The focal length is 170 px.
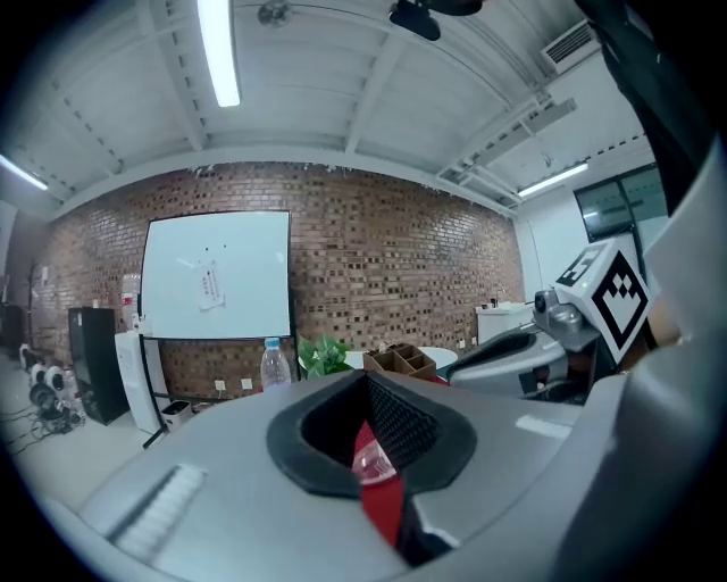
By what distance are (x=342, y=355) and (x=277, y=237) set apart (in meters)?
0.991

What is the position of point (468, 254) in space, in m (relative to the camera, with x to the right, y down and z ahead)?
(1.490, -0.496, 2.206)

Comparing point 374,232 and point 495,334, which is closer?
point 374,232

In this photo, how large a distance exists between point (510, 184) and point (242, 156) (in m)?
4.260

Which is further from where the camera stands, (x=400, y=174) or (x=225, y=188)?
(x=400, y=174)

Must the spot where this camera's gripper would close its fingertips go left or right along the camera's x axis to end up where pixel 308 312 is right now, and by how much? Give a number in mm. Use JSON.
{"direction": "left", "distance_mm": 488}

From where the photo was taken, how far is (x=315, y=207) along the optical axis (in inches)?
60.33

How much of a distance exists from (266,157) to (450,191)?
2.464 metres

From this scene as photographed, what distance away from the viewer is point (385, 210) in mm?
1799

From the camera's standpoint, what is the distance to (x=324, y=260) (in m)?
1.517

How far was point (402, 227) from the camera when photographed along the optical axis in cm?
185.0

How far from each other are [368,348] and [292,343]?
697mm

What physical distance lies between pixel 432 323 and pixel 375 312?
0.724 metres

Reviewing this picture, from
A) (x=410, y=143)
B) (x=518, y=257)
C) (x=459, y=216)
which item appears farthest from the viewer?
(x=518, y=257)

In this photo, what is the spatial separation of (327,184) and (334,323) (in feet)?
4.584

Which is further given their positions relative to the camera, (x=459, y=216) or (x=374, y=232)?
(x=459, y=216)

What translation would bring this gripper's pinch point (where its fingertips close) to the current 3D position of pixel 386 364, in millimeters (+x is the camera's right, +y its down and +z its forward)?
(71, 210, 455)

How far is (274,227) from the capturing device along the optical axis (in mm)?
1102

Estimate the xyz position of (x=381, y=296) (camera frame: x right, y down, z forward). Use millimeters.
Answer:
(166, 73, 1674)

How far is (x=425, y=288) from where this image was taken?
186.7 cm

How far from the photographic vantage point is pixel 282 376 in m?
0.332

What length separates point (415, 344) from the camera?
69.18 inches

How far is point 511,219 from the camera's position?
9.685ft

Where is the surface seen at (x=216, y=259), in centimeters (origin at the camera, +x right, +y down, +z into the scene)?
(-100.3, -19.7, 94.5)

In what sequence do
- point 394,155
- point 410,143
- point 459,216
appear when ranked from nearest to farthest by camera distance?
point 410,143 → point 394,155 → point 459,216

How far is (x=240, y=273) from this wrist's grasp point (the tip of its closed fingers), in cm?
123.1

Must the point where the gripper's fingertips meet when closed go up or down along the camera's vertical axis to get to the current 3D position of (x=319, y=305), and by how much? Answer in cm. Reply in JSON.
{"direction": "down", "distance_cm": 9.1}
